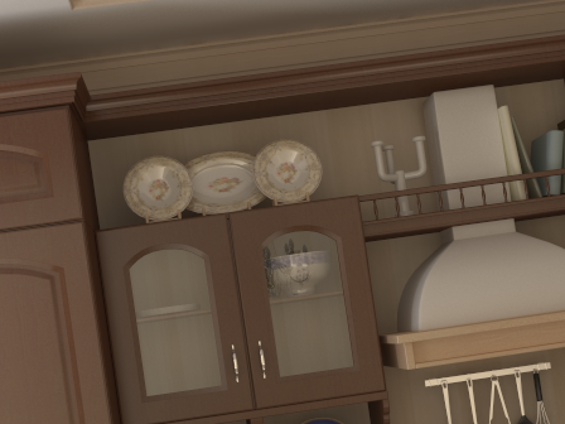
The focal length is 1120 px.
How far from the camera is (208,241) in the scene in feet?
11.0

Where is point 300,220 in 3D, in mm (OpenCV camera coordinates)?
(55, 26, 3397)

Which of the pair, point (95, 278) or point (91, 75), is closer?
point (95, 278)

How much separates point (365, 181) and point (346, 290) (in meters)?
0.49

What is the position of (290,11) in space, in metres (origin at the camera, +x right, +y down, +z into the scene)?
(0.02, -0.61, 3.48)

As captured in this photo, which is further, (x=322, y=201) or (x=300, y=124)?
(x=300, y=124)

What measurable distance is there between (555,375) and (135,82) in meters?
1.69

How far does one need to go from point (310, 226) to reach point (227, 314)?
0.37 m

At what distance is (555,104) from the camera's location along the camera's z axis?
12.5 feet

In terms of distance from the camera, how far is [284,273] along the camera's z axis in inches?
133

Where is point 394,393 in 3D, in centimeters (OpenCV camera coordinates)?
(37, 60, 367)

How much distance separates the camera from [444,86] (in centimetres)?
365

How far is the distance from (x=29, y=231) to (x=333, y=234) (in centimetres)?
92

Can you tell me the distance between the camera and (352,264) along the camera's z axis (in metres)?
3.40

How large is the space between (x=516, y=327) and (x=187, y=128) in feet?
4.08

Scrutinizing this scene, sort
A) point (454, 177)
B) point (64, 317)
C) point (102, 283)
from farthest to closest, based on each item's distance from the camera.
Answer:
point (454, 177) > point (102, 283) > point (64, 317)

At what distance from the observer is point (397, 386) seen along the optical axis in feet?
12.0

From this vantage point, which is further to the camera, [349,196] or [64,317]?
[349,196]

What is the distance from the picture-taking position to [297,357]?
3.36 m

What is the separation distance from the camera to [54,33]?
10.9ft

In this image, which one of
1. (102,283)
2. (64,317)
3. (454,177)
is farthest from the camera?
(454,177)

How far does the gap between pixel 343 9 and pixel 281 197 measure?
24.3 inches

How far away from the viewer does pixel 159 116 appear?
346 cm
